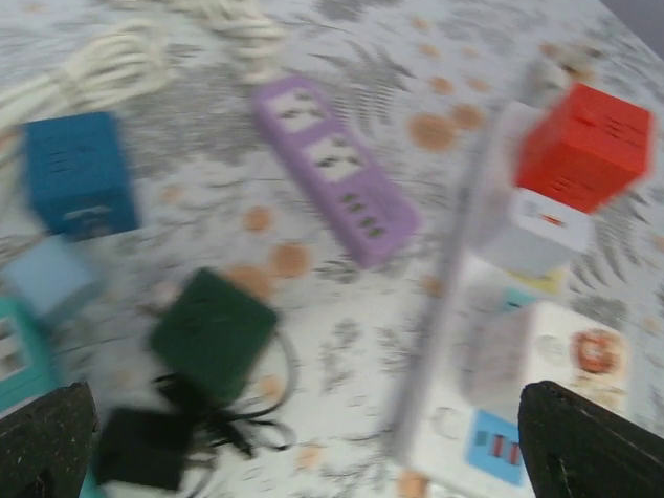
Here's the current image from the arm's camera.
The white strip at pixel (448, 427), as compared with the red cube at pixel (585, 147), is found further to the left in the image.
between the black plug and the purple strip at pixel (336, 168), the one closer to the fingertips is the black plug.
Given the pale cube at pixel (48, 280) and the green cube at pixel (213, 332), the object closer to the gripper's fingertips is the green cube.
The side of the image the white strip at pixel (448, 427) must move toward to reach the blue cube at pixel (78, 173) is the left.
